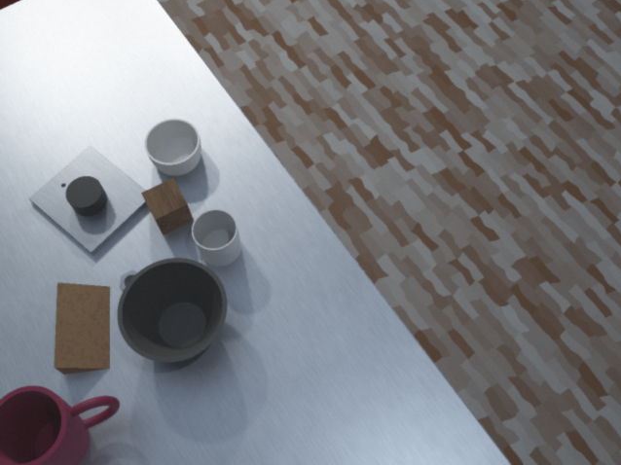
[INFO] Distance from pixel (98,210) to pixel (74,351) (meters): 0.18
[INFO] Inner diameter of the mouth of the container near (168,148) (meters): 0.06
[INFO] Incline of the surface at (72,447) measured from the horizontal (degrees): 86
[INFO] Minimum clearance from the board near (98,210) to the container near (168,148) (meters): 0.03
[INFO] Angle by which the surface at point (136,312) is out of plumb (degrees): 26
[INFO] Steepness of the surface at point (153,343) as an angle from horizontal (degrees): 61
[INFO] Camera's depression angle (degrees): 64
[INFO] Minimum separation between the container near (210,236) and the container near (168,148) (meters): 0.09
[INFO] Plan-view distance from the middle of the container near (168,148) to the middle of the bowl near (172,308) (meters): 0.23
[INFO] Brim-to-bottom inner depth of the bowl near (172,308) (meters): 0.05
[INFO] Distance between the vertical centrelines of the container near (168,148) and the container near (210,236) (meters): 0.15
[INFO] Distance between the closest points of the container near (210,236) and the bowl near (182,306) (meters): 0.02
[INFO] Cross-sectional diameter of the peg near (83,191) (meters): 0.04
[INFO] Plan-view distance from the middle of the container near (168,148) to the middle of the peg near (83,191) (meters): 0.12
